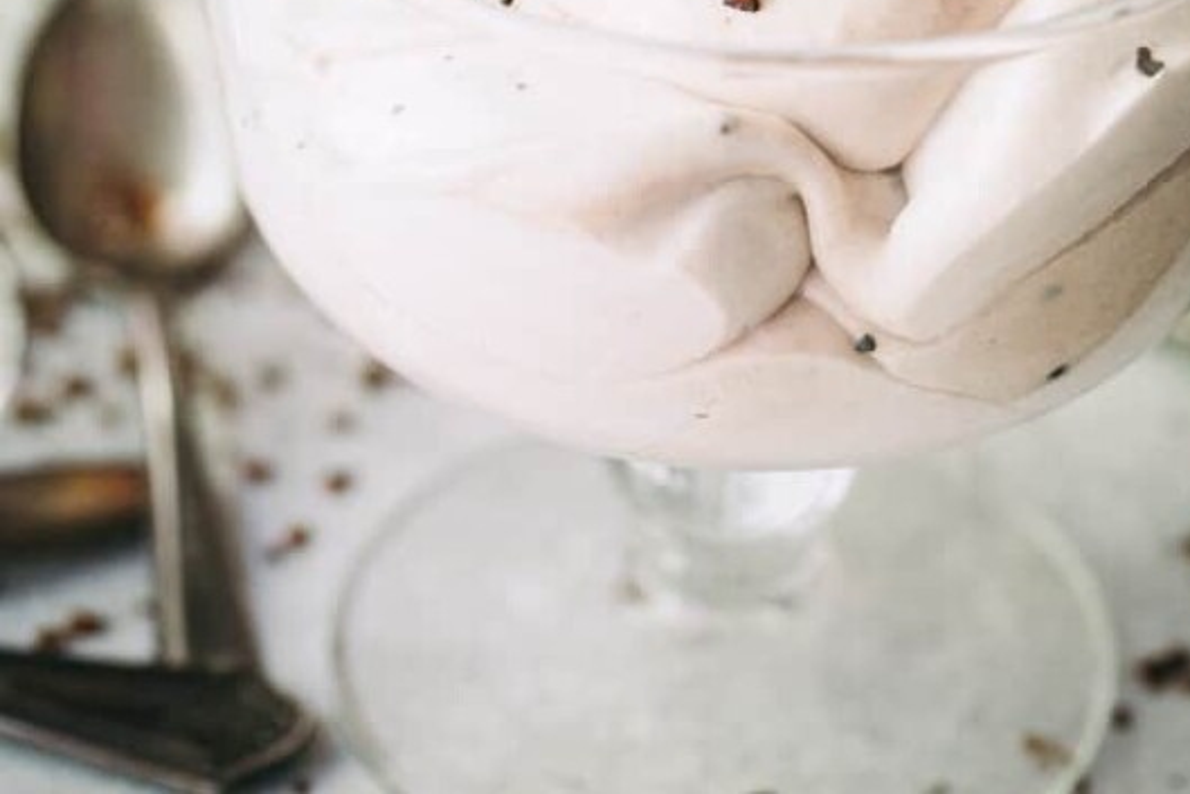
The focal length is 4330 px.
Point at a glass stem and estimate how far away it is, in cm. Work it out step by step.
Location: (729, 531)
Endpoints: (635, 534), (826, 527)
Span in the image = sqrt((826 - 635)^2 + (534 - 527)^2) = 191 px
Physical span ≈ 2.4 cm
Distance from the camera = focal length * physical span / span in the image = 4330 * 2.4 / 191 = 54.4 cm
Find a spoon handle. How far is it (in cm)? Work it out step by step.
Location: (185, 511)
Endpoints: (145, 291), (217, 664)
Span in the image = sqrt((217 - 145)^2 + (664 - 291)^2) = 380 px
Physical span ≈ 4.7 cm
Distance from the camera = focal length * physical span / span in the image = 4330 * 4.7 / 380 = 53.6 cm
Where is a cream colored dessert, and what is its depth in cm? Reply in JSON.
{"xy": [716, 151], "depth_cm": 43.0}
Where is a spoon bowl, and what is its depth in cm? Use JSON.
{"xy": [127, 136], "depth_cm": 58.6}
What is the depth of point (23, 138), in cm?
58.1
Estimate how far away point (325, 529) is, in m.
0.548
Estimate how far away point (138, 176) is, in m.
0.583
